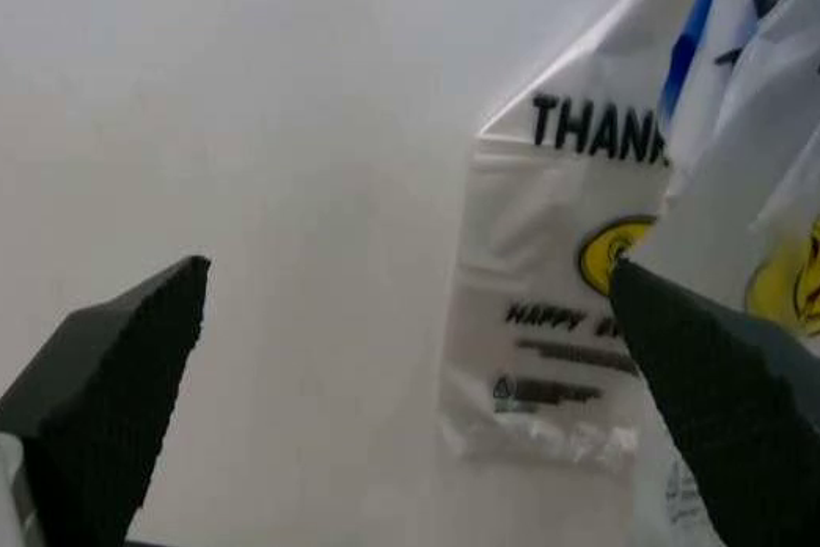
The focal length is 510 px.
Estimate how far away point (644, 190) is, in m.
0.436
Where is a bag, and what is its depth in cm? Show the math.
Position in the image: (567, 168)
Edge pixels: (472, 158), (663, 188)
Size in the image = √((663 - 472)² + (188 - 158)²) = 193 px
Physical size ≈ 16.4 cm
Depth = focal length · physical size / size in the image = 510 · 16.4 / 193 = 43.3 cm
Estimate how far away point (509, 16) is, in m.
0.423
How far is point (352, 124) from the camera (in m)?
0.448
